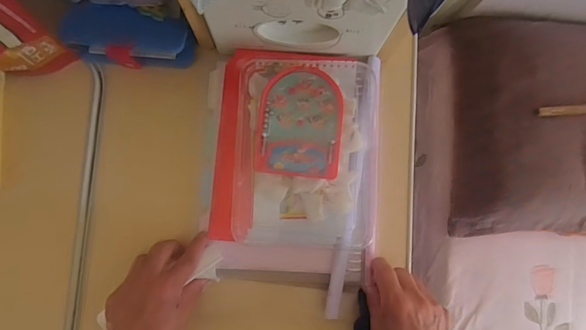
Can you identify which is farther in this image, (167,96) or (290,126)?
(167,96)

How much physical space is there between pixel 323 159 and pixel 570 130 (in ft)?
1.533

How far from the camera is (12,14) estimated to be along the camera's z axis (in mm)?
354

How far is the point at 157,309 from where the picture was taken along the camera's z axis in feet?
1.188

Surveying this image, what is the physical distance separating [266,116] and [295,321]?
26.5cm

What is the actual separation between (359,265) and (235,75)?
0.261 m

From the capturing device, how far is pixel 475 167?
627 mm

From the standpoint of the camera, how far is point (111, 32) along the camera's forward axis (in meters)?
0.429

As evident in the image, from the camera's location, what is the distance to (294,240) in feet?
1.412

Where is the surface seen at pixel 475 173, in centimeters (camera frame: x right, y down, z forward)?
(30.5, 1.3, 62.8)

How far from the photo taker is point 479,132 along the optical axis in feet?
2.034

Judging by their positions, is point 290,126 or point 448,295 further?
point 448,295

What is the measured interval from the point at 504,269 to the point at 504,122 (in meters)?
0.274

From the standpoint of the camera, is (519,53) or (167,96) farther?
(519,53)

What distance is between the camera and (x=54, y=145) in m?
0.491

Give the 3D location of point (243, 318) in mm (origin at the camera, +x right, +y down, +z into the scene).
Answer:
(-64, 198, 483)

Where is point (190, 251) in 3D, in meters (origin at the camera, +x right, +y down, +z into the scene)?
(-0.111, 0.094, 0.407)

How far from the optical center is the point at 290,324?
18.88 inches

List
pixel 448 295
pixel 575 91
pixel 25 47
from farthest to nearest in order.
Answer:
pixel 448 295, pixel 575 91, pixel 25 47

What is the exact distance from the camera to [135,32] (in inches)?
17.19

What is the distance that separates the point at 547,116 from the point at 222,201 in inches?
20.99

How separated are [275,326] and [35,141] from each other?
0.382 meters

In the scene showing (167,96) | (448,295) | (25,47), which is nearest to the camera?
(25,47)
